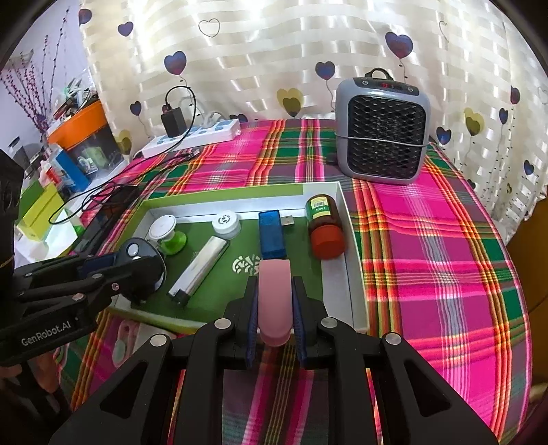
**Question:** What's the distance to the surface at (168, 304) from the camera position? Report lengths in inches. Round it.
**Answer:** about 7 in

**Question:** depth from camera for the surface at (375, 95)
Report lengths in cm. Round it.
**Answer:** about 17 cm

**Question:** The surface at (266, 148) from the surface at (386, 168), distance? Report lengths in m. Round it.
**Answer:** about 0.21 m

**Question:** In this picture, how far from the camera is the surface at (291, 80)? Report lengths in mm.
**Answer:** about 381 mm

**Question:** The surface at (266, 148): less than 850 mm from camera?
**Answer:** yes

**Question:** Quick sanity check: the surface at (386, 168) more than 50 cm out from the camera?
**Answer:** no

